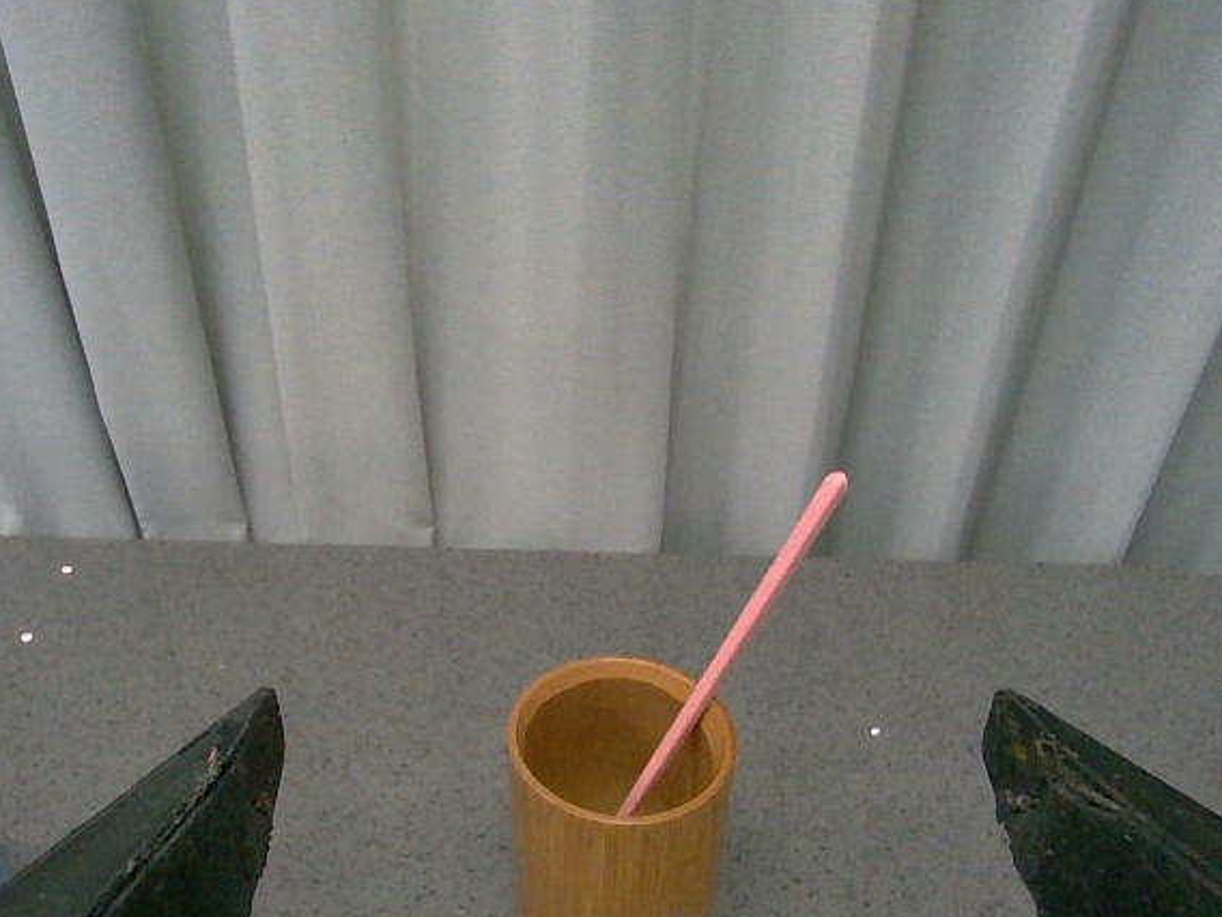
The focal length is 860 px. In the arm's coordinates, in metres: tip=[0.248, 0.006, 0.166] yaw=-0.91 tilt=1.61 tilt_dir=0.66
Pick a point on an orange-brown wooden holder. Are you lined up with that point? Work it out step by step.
Orange-brown wooden holder: pixel (618, 866)
Where the gripper would land if lowered straight down: below the image
Gap right in the image: about 0.011 m
Gap up in the image: about 0.120 m
Image right, in the arm's axes = (cos(yaw), sin(yaw)) = (cos(-0.91), sin(-0.91)) = (0.614, -0.790)
Image up, in the arm's axes = (-sin(yaw), cos(yaw)) = (0.790, 0.614)
Move = gap right * image right + gap up * image up = 0.011 * (0.614, -0.790) + 0.120 * (0.790, 0.614) = (0.102, 0.065) m
Goal = tip + move = (0.248, 0.006) + (0.102, 0.065) = (0.350, 0.071) m
Length of the move = sqrt(0.102^2 + 0.065^2) = 0.121 m
Lined up (within 0.02 m)? 0.121 >= 0.02, so no
